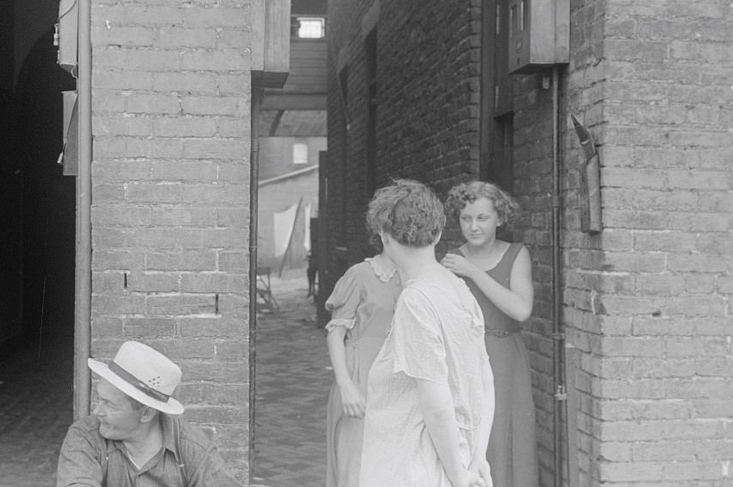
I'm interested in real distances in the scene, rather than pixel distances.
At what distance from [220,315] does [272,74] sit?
1136 millimetres

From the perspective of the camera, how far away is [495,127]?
600 cm

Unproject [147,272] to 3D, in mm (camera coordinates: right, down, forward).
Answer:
(-948, 127, 3920)

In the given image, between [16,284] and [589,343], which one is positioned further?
[16,284]

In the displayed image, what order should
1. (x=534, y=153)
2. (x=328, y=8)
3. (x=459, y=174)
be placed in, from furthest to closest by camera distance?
(x=328, y=8) > (x=459, y=174) > (x=534, y=153)

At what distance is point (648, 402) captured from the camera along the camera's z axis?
160 inches

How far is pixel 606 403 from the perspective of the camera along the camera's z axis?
404 cm

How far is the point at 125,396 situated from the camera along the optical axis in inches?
113

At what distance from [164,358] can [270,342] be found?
406 inches

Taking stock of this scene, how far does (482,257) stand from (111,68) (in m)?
1.91

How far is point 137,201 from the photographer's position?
12.9 ft

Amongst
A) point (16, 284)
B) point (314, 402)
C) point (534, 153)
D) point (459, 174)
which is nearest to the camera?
point (534, 153)

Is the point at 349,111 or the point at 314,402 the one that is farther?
the point at 349,111

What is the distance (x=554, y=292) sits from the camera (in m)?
4.47

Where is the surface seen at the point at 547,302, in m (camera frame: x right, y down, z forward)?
(0.93, 0.30, 4.66)

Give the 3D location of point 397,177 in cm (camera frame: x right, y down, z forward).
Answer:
(29, -63, 867)

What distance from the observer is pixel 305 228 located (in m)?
37.4

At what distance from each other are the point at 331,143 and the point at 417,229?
12.2 metres

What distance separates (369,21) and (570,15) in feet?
22.5

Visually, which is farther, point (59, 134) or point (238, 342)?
point (59, 134)

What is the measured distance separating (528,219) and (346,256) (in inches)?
310

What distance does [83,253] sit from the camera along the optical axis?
3.92m

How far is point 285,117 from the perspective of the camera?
75.7ft
